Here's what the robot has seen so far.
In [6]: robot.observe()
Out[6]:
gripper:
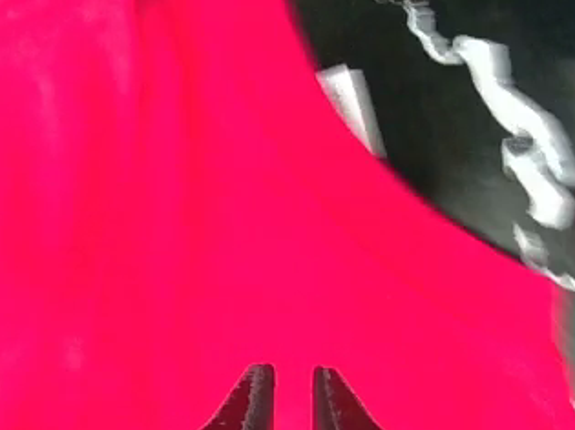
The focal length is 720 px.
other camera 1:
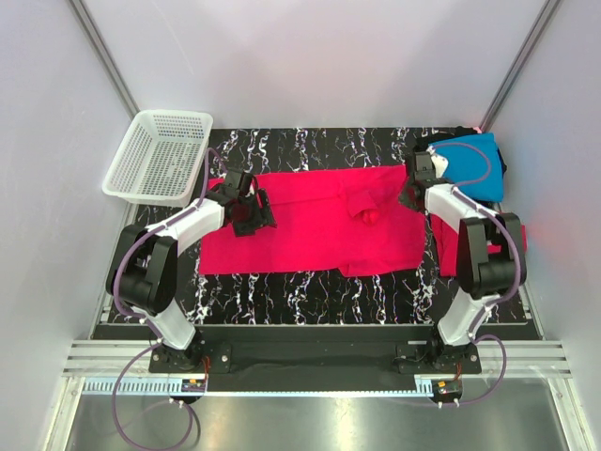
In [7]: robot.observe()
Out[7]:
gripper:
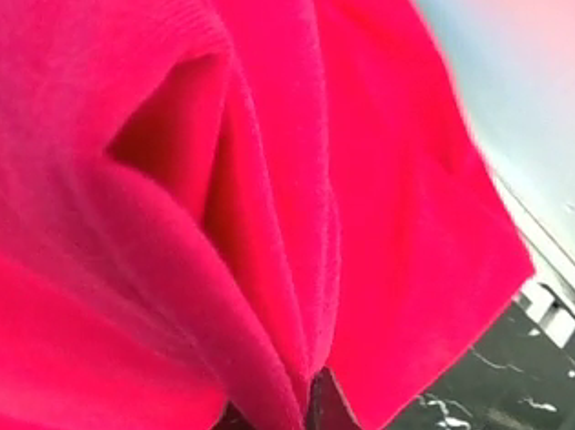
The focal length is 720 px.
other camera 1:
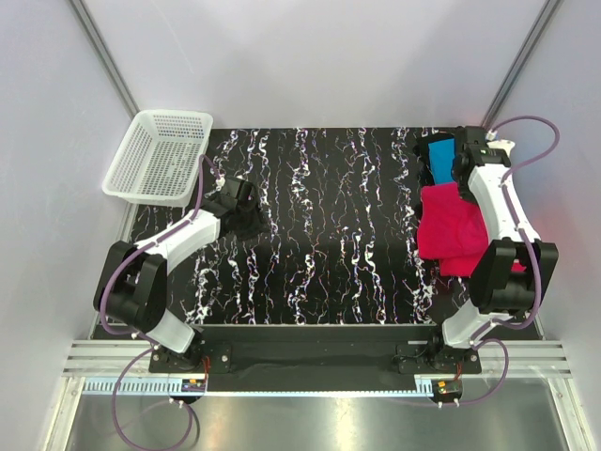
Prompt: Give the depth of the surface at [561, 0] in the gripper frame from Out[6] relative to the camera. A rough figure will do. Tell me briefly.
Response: About 18 cm.

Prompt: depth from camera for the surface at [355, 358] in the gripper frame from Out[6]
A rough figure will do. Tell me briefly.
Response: Roughly 19 cm.

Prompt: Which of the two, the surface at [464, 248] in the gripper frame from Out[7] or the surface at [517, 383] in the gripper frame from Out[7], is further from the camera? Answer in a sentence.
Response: My answer is the surface at [517, 383] in the gripper frame from Out[7].

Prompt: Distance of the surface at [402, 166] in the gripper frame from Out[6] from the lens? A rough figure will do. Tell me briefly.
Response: 19 cm from the camera.

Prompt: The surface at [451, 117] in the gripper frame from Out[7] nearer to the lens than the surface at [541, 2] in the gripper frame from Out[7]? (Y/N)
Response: N.

